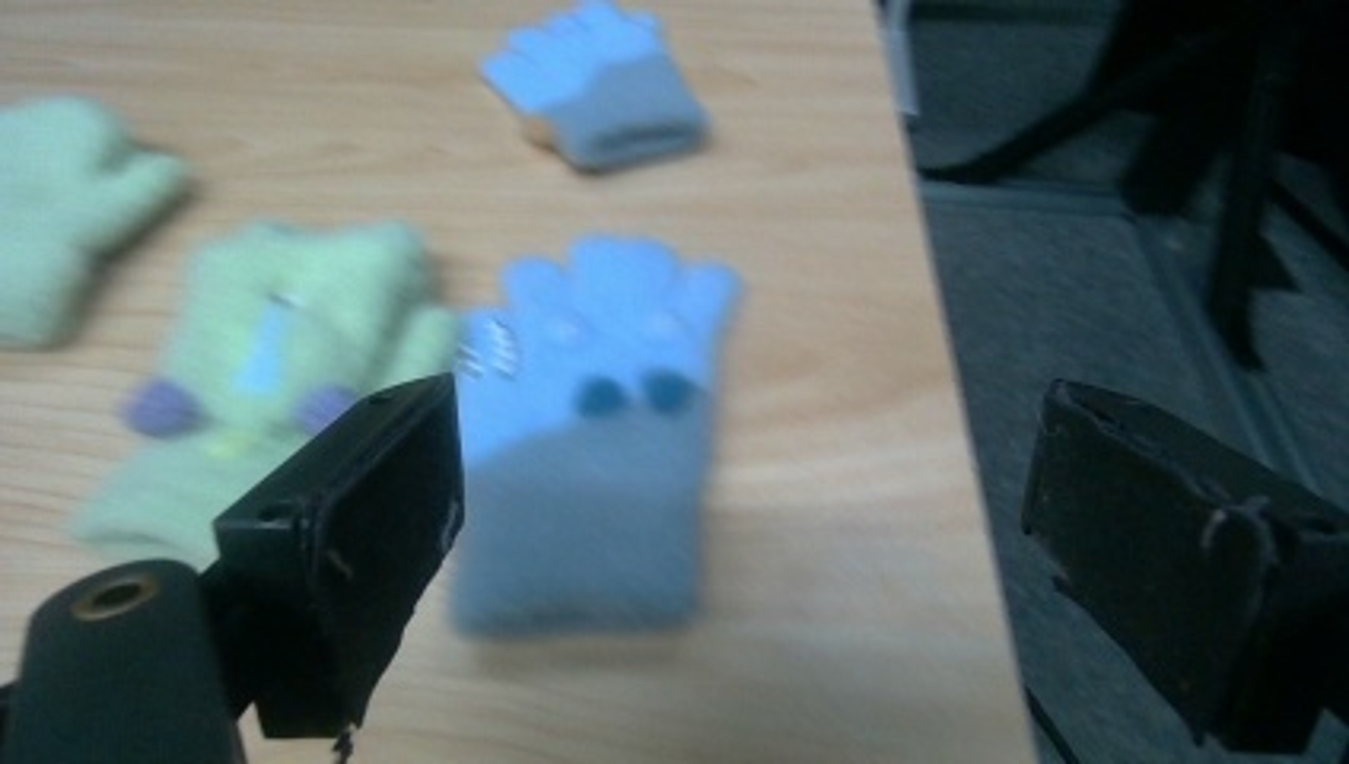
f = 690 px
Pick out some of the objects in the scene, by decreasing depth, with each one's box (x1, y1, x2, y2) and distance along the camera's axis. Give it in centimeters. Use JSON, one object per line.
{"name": "black chair", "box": [923, 0, 1349, 366], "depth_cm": 97.6}
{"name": "blue glove", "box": [480, 0, 706, 172], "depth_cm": 28.6}
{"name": "green glove", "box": [0, 99, 188, 347], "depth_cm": 23.7}
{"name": "blue glove", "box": [452, 236, 741, 633], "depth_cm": 18.7}
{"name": "green glove", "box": [73, 223, 455, 567], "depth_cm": 18.7}

